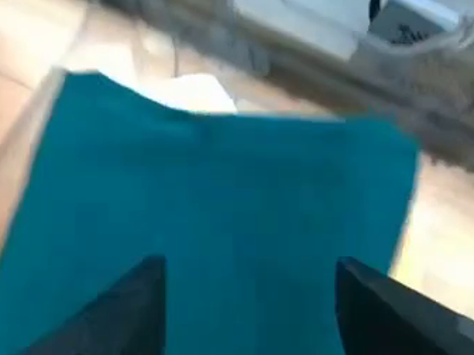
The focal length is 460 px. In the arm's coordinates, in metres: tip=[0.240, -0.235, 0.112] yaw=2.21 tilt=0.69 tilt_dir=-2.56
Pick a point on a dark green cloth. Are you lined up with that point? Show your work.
Dark green cloth: at (210, 251)
Where the gripper would land, going straight down: (233, 300)
Offset right in the picture ≈ -0.008 m
Offset up in the picture ≈ 0.019 m
Picture right, in the arm's axes = (cos(yaw), sin(yaw)) = (cos(2.21), sin(2.21)) = (-0.597, 0.803)
Picture up, in the arm's axes = (-sin(yaw), cos(yaw)) = (-0.803, -0.597)
Move = offset right × picture right + offset up × picture up = -0.008 × (-0.597, 0.803) + 0.019 × (-0.803, -0.597) = (-0.010, -0.018) m
New position = tip + move = (0.240, -0.235) + (-0.010, -0.018) = (0.230, -0.253) m
Distance to move = √((-0.010)² + (-0.018)²) = 0.021 m
Lined up (within 0.02 m)? 0.021 ≥ 0.02, so no
